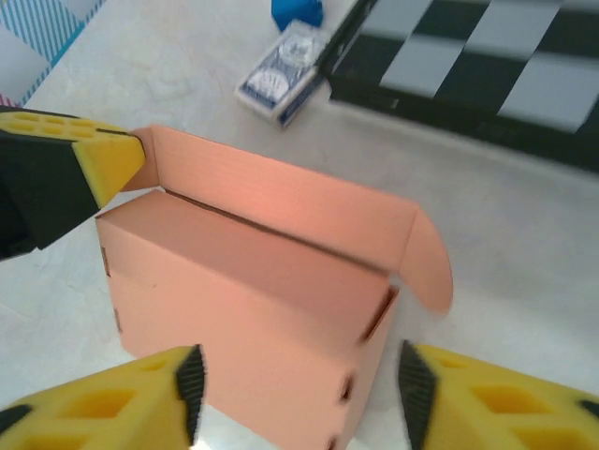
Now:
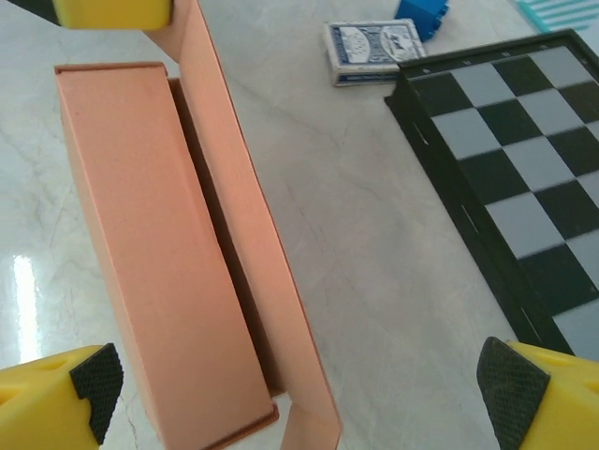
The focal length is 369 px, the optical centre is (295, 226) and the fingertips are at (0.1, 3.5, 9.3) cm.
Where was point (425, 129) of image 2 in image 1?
[384, 93]
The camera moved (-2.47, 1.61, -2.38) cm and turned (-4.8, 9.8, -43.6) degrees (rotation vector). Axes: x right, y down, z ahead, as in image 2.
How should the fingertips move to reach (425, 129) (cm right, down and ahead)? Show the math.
Match in image 1: (384, 93)
Lens distortion: small
With the camera's turn undone = (384, 93) rotated by (4.8, -9.8, 43.6) degrees = (402, 142)
Disparity in x = 402 - 425 = -23 px
Pixels from centre = 402 - 295 = 107 px
Depth = (focal length * move right - pixels from centre * move ahead) / disparity = (369 * (-2.47) - 107 * (-2.38)) / (-23) = (-911.43 - (-254.66)) / (-23) = -656.77 / (-23) = 28.6 cm
Right of the camera = (x - centre x) * depth / focal length = (425 - 295) * 28.6 / 369 = 10.1 cm
Down from the camera = (y - centre y) * depth / focal length = (129 - 226) * 28.6 / 369 = -7.5 cm
Offset = (right, down, depth) - fingertips = (10.1, -7.5, 28.6) - (0.1, 3.5, 9.3) = (10.0, -11.0, 19.3) cm
If I closed now, would that point be between the fingertips? no
